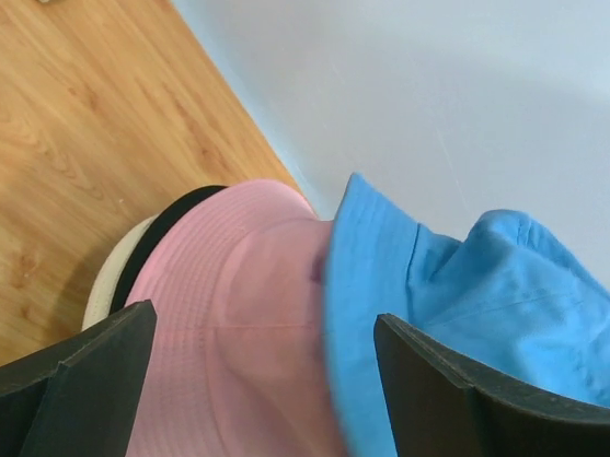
Is this statement true or false: the pink hat at (236,445) is not to the right of the blue hat at (504,295)? Return JSON. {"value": "true"}
Sweeping across the picture rightward, which of the pink hat at (236,445) or the blue hat at (504,295) gets touched first? Return JSON. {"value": "the pink hat"}
